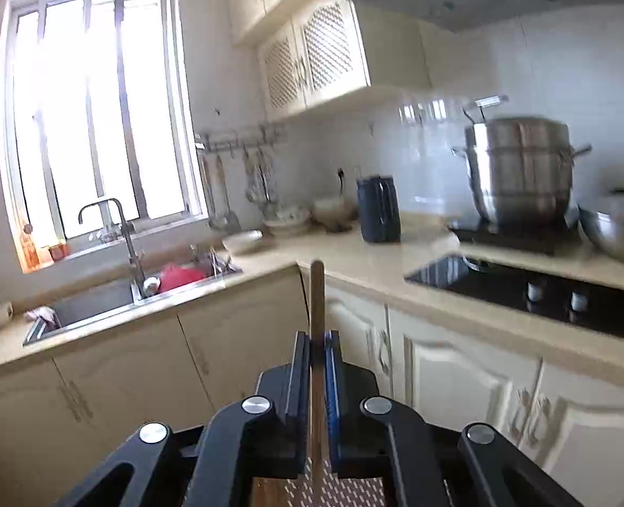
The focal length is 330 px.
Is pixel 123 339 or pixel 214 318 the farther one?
pixel 214 318

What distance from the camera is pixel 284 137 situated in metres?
1.648

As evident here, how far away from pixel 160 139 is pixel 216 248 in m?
0.615

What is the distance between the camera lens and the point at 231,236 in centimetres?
148.5

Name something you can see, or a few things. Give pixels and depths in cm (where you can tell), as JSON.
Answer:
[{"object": "black hob", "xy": [557, 298], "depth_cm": 54.7}, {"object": "single chopstick", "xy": [318, 298]}, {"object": "steel steamer pot", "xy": [519, 169], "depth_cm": 60.6}, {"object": "dark kettle", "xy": [378, 209], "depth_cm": 112.7}, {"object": "sink", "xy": [100, 303], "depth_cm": 120.8}]

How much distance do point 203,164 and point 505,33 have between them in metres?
1.368

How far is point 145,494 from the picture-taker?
4.5 cm

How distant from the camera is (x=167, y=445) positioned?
2.39 inches

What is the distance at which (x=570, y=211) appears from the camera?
70.4 cm

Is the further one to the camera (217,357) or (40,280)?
(40,280)

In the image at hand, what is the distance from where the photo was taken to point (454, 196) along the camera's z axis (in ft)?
3.979

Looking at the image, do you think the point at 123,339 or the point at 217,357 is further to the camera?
the point at 217,357

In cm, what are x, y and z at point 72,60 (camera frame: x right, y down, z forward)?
(-117.3, -94.1, 109.1)

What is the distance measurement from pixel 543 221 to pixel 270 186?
129.5 cm

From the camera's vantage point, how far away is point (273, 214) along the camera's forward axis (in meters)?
1.610

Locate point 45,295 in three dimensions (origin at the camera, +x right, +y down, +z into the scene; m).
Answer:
(-1.190, 0.184, 1.121)

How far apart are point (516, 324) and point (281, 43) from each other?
143.5cm

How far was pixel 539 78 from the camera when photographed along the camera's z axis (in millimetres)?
741
